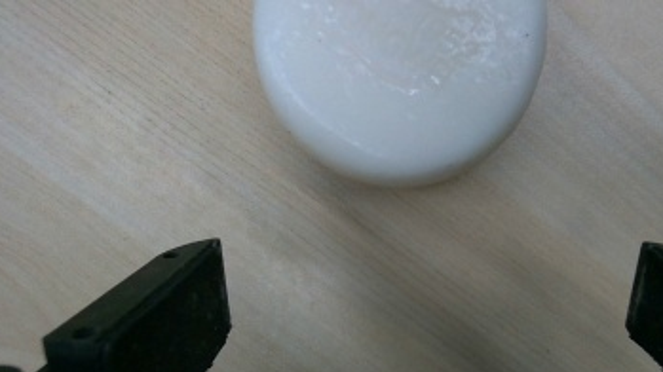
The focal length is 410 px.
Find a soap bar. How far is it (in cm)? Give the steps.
Position in the image: (399, 80)
Edge pixels: (266, 93), (532, 93)
Apparent size = 532 - 266 = 266 px
Physical size: about 5.4 cm
Distance from the camera = focal length * physical size / apparent size = 410 * 5.4 / 266 = 8.3 cm
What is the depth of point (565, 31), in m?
0.114
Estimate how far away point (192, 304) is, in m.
0.075
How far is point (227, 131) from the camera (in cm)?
12.3
